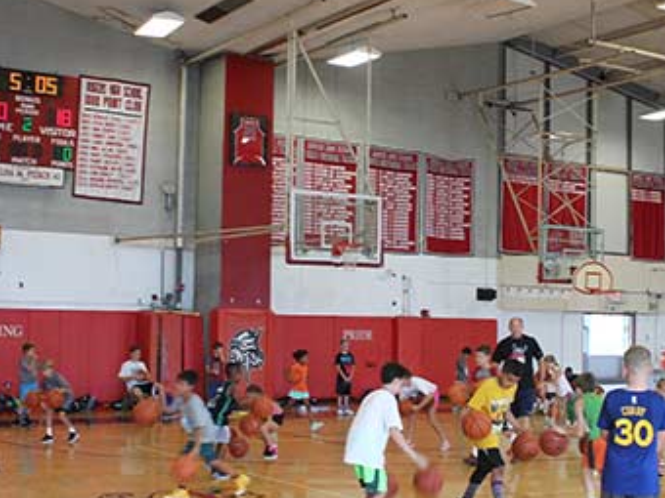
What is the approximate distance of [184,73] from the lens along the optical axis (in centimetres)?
2216

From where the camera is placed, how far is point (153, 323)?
20684 mm

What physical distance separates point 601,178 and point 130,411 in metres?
14.7

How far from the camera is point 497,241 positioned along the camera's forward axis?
86.3 feet

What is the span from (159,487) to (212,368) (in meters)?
8.53

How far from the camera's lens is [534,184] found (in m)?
26.9

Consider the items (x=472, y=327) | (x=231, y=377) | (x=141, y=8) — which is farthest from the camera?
(x=472, y=327)

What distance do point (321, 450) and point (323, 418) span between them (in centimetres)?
493

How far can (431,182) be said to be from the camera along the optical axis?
2528 centimetres

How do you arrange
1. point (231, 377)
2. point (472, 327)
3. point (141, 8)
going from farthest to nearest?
point (472, 327)
point (141, 8)
point (231, 377)

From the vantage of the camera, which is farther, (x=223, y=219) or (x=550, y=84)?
(x=550, y=84)

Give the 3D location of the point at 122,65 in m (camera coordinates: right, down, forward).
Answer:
(-4.23, -3.70, 21.59)

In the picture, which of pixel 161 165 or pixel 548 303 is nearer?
pixel 161 165

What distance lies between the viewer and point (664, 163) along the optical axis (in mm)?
29789

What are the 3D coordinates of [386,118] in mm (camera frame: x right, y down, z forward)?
(1267, -3061, 24596)

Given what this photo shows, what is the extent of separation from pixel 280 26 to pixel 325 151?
4.09m

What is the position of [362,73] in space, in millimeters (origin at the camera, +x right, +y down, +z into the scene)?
(702, -4009, 24068)

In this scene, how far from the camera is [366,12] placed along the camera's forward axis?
1932 centimetres

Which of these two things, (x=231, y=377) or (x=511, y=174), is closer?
(x=231, y=377)

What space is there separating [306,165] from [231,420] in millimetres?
10336

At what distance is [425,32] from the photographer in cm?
2256

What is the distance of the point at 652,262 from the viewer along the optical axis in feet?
97.4

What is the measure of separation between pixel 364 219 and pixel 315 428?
13.4 feet
